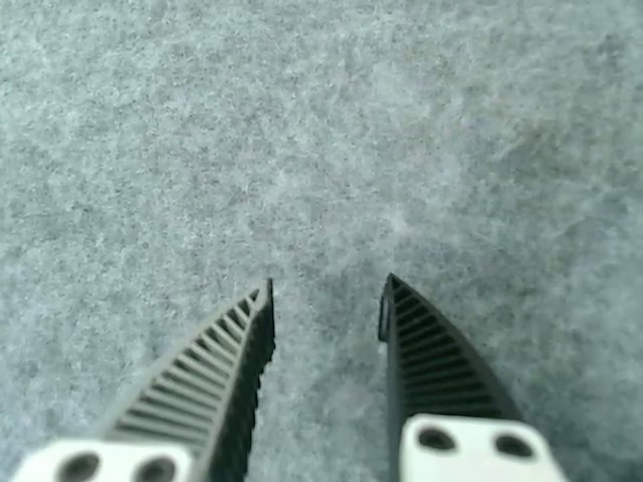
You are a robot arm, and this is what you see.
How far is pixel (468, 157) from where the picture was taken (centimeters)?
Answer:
13.4 centimeters.
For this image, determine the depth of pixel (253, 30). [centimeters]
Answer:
15.6 centimeters.
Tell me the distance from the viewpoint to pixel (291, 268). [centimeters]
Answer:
13.4 centimeters.
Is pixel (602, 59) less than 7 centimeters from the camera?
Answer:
No.
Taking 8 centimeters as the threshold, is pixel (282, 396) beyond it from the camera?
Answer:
Yes.
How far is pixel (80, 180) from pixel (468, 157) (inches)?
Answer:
5.0 inches.
